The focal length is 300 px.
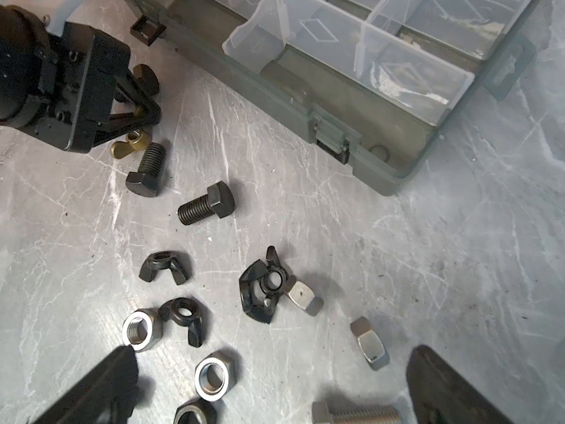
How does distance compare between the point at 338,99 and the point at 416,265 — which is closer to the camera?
the point at 416,265

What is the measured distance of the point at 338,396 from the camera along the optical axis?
7.55 inches

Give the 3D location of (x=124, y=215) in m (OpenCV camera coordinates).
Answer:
(-0.133, 0.002, 0.245)

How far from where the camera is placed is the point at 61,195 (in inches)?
10.25

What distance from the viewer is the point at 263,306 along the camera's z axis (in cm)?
20.3

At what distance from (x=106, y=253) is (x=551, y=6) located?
400 mm

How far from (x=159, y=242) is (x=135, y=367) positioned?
14.8cm

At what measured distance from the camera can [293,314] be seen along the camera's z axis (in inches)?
8.15

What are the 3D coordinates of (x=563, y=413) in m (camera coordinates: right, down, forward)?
(0.151, 0.101, 0.175)

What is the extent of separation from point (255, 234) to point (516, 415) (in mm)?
181

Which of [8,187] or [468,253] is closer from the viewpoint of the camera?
[468,253]

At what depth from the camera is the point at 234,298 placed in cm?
21.6

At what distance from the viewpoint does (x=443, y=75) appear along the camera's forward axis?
0.173 m

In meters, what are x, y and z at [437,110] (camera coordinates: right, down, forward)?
(0.104, -0.064, 0.200)

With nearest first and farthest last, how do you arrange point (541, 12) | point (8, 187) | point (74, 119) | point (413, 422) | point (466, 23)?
point (74, 119) < point (413, 422) < point (466, 23) < point (541, 12) < point (8, 187)

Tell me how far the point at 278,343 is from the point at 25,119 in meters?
0.201

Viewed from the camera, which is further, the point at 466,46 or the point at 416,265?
the point at 466,46

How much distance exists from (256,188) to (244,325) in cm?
9.4

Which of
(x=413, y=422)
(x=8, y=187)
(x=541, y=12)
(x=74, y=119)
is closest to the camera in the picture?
(x=74, y=119)

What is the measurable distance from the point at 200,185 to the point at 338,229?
115 millimetres

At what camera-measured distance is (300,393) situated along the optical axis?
0.195 metres

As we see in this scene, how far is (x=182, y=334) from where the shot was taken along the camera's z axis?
0.707ft

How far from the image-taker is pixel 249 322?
210 mm
